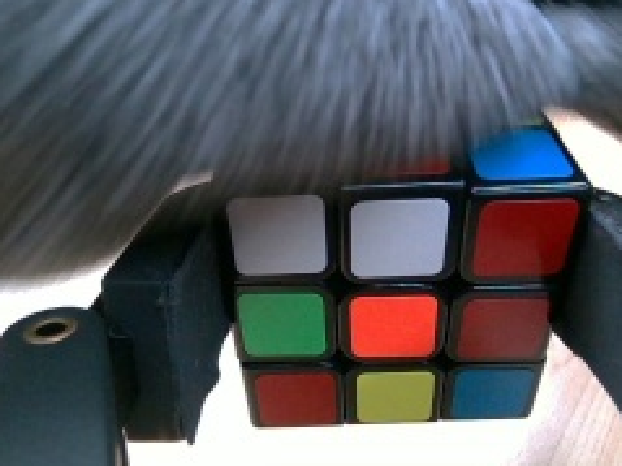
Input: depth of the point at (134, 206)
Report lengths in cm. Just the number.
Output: 8.1
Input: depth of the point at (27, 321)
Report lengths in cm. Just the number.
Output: 7.4
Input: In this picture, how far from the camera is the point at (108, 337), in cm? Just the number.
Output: 7.2
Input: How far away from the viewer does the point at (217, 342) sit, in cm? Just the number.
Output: 9.3
